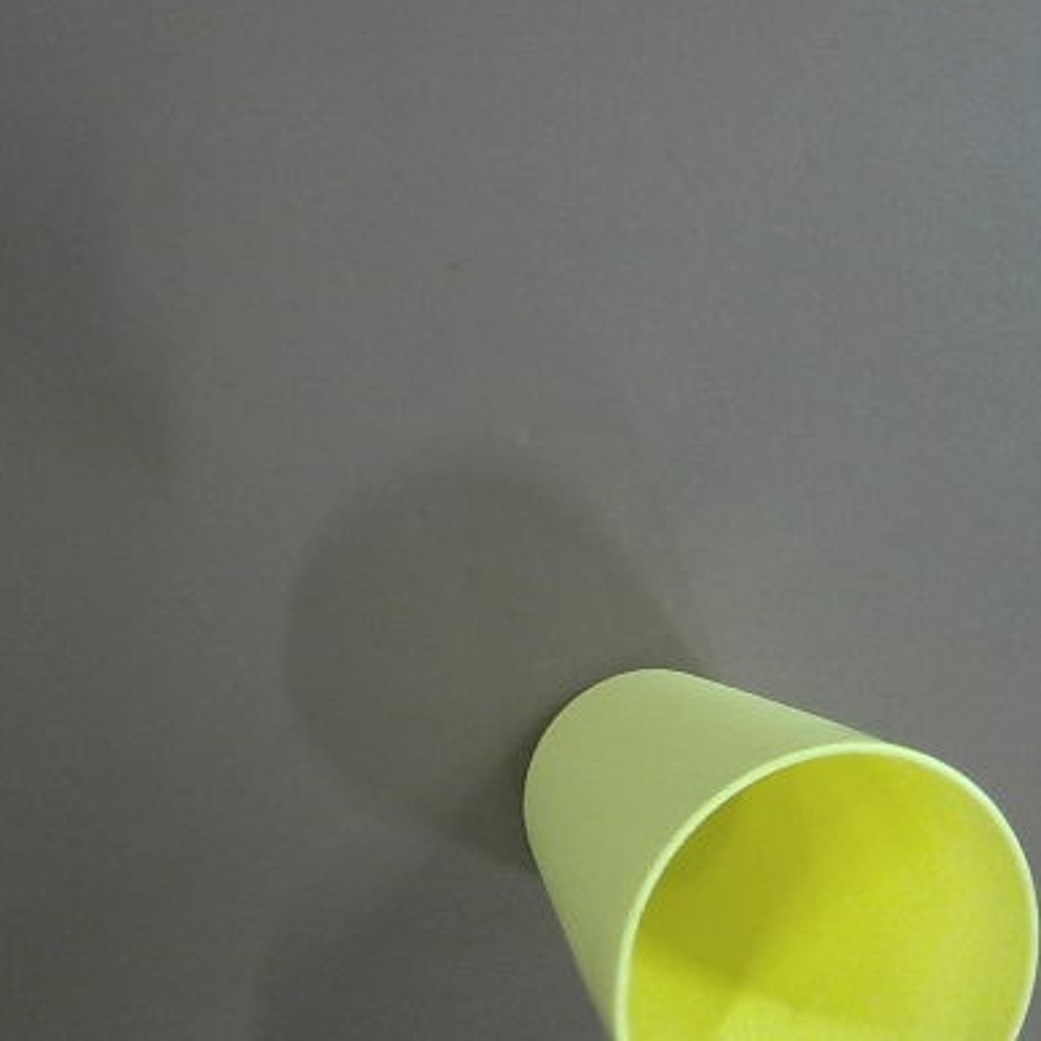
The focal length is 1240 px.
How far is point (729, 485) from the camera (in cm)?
28.3
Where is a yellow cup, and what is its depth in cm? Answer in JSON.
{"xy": [766, 873], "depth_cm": 26.9}
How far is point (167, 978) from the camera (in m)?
0.26
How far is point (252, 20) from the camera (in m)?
0.26
